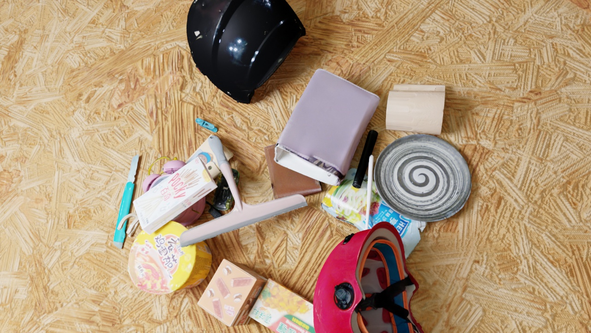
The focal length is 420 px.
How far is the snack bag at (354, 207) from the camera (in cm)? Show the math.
Edge pixels: (332, 186), (417, 244)
Actual span ≈ 19.6 cm
Apparent span = √((417 - 332)² + (244 - 186)²) = 103 px
Depth = focal length · actual span / apparent span = 420 · 19.6 / 103 = 79.9 cm
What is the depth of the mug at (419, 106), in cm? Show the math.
Edge pixels: (386, 109), (443, 109)
Actual span ≈ 11.4 cm
Apparent span = 443 - 386 = 57 px
Depth = focal length · actual span / apparent span = 420 · 11.4 / 57 = 84.0 cm
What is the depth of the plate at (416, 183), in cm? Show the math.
Edge pixels: (374, 177), (471, 177)
Actual span ≈ 18.4 cm
Apparent span = 471 - 374 = 97 px
Depth = focal length · actual span / apparent span = 420 · 18.4 / 97 = 79.7 cm
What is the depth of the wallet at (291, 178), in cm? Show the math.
Edge pixels: (273, 144), (284, 196)
Actual span ≈ 11.0 cm
Apparent span = √((284 - 273)² + (196 - 144)²) = 53 px
Depth = focal length · actual span / apparent span = 420 · 11.0 / 53 = 87.2 cm
